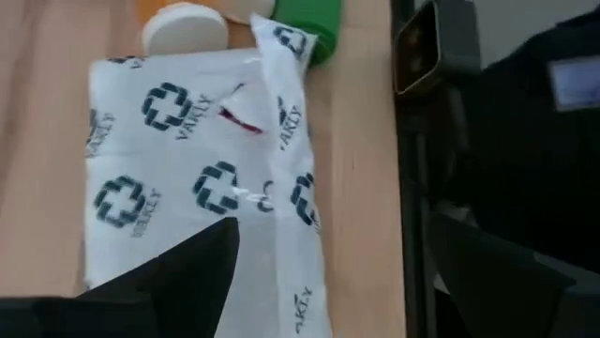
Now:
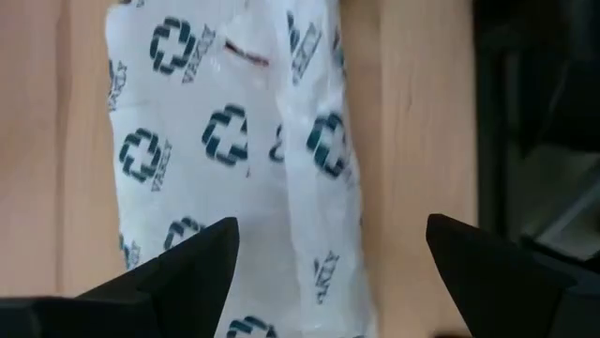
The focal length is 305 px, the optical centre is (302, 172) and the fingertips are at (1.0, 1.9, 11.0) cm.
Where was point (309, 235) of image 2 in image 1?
[290, 272]
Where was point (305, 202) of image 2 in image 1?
[289, 244]
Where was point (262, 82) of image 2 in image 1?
[255, 145]
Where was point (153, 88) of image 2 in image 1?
[142, 141]
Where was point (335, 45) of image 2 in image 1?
[307, 125]
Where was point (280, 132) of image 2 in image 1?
[268, 187]
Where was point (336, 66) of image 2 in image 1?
[309, 139]
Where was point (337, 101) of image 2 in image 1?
[310, 166]
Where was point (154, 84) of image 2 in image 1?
[144, 137]
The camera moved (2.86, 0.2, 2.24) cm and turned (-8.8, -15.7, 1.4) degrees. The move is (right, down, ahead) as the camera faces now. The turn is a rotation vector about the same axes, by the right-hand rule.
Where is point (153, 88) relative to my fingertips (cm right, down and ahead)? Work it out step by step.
Same point in image 1: (142, 141)
Lens distortion: small
Without the rotation = (142, 141) rotated by (8.8, 15.7, -1.4) degrees = (234, 100)
Parallax in x = 234 − 153 = 81 px
Pixels from centre = 234 − 302 = -68 px
Depth = (focal length × move right − pixels from centre × move ahead) ÷ parallax = (305 × 2.86 − (-68) × 2.24) ÷ 81 = (872.3 − (-152.32)) ÷ 81 = 1024.62 ÷ 81 = 12.6 cm
Right of the camera = (x − centre x) × depth ÷ focal length = (153 − 302) × 12.6 ÷ 305 = -6.2 cm
Down from the camera = (y − centre y) × depth ÷ focal length = (88 − 172) × 12.6 ÷ 305 = -3.5 cm
Offset = (right, down, depth) − fingertips = (-6.2, -3.5, 12.6) − (1.0, 1.9, 11.0) = (-7.2, -5.4, 1.6) cm
If I closed now, would that point be between the fingertips? no
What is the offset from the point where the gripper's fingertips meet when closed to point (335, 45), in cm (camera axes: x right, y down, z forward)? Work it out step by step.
Same point in image 1: (307, 125)
Lens distortion: small
Without the rotation = (307, 125) rotated by (8.8, 15.7, -1.4) degrees = (393, 71)
Parallax in x = 393 − 335 = 58 px
Pixels from centre = 393 − 302 = 91 px
Depth = (focal length × move right − pixels from centre × move ahead) ÷ parallax = (305 × 2.86 − 91 × 2.24) ÷ 58 = (872.3 − 203.84) ÷ 58 = 668.46 ÷ 58 = 11.5 cm
Right of the camera = (x − centre x) × depth ÷ focal length = (335 − 302) × 11.5 ÷ 305 = 1.2 cm
Down from the camera = (y − centre y) × depth ÷ focal length = (45 − 172) × 11.5 ÷ 305 = -4.8 cm
Offset = (right, down, depth) − fingertips = (1.2, -4.8, 11.5) − (1.0, 1.9, 11.0) = (0.2, -6.7, 0.5) cm
If I closed now, would that point be between the fingertips? no
